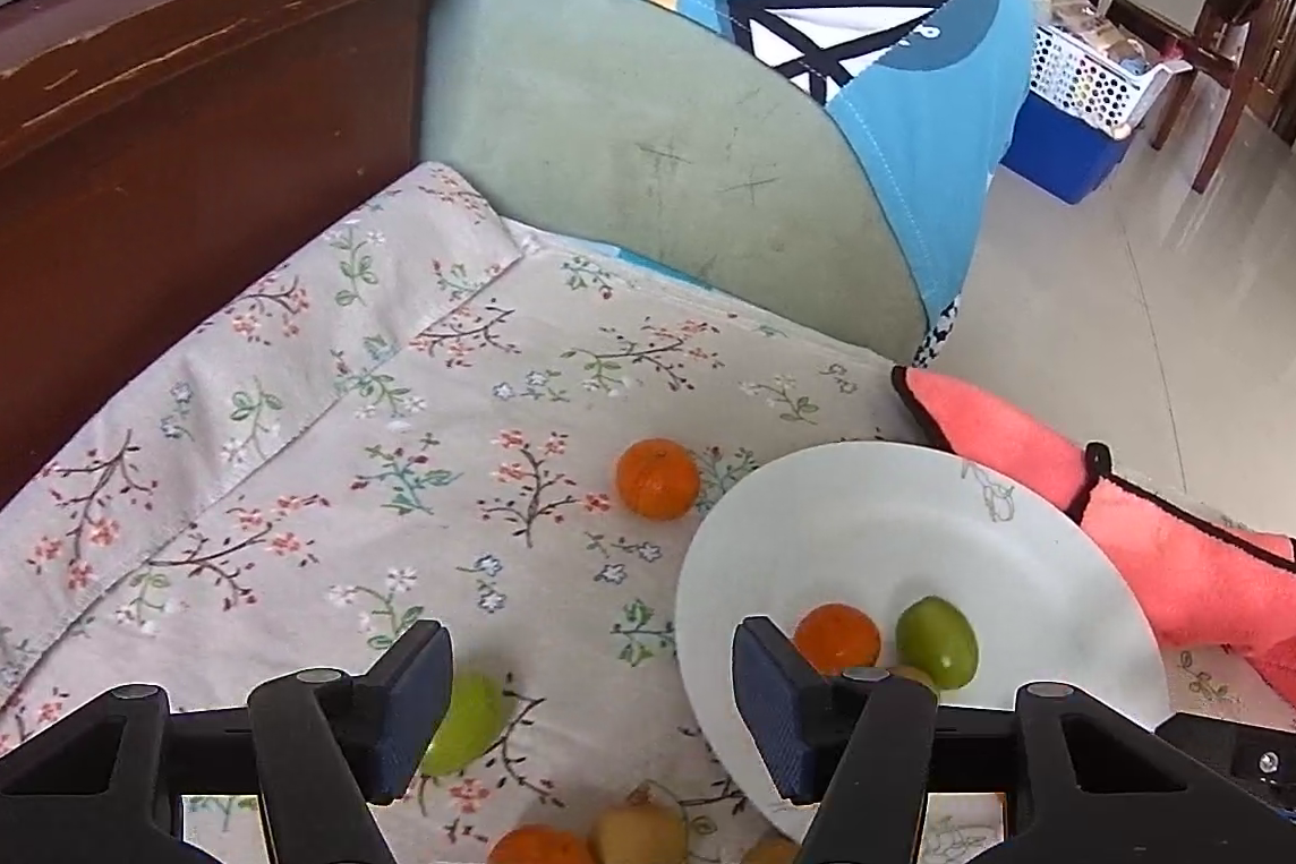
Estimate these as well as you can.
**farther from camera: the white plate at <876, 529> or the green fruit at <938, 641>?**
I think the white plate.

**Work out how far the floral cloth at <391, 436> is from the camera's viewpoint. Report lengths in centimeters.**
Its depth is about 34.1 centimeters.

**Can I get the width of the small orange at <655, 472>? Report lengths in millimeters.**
The small orange at <655, 472>: about 33 millimeters.

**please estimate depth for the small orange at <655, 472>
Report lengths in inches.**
About 12.6 inches.

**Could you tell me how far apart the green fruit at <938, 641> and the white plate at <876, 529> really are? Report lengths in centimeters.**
Somewhere around 7.3 centimeters.

